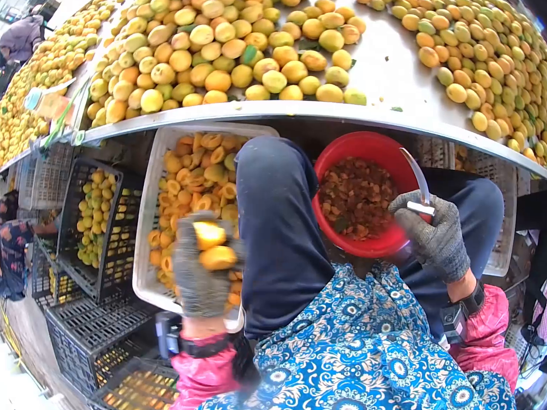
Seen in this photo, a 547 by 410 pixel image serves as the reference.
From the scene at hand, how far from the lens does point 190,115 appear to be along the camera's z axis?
1.181 feet

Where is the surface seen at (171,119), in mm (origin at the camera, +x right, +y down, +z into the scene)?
(-183, -161, 365)

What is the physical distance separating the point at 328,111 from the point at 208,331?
0.38m

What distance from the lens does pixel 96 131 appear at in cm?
39.8

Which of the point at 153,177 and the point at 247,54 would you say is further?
the point at 153,177

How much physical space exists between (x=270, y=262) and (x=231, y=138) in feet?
1.19

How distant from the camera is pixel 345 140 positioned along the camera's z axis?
53.0cm

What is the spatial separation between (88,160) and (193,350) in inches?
29.32

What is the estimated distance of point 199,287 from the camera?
237mm

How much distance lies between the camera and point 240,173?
12.92 inches

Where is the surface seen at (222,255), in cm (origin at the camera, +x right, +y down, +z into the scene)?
(-6.3, 6.1, 26.8)

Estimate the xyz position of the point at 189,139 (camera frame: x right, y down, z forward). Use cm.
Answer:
(-23.8, -19.3, 60.9)

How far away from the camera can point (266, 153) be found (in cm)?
31.3

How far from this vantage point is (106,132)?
0.39 metres

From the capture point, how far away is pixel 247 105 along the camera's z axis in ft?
1.14

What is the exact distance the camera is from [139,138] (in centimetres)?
83.9

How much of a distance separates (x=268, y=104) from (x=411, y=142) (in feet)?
2.15

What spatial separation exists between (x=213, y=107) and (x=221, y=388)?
0.45 metres

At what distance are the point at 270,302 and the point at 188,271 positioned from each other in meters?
0.17
